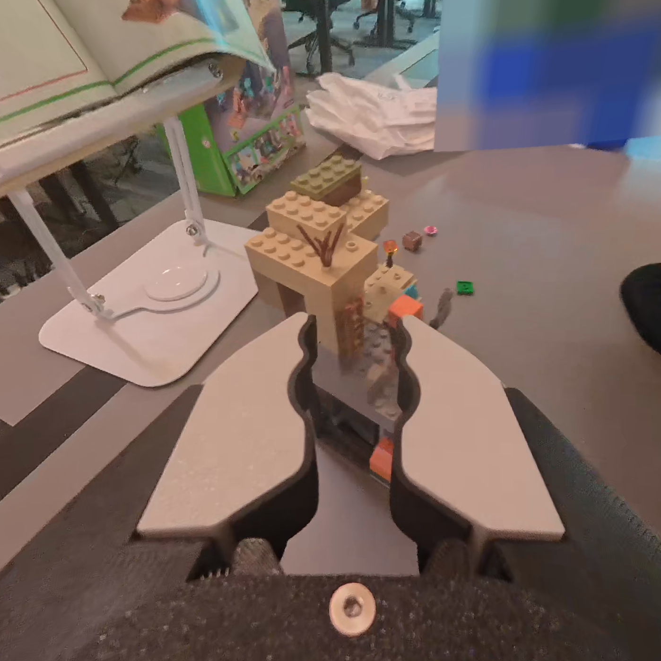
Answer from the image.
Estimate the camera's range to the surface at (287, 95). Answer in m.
0.570 metres
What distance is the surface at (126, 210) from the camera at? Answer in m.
1.891 metres
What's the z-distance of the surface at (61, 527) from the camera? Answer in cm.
6.4 centimetres
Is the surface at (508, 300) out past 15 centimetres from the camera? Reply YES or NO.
YES
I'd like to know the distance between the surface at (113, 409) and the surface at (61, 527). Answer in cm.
28.9 centimetres
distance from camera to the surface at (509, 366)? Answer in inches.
12.3 inches
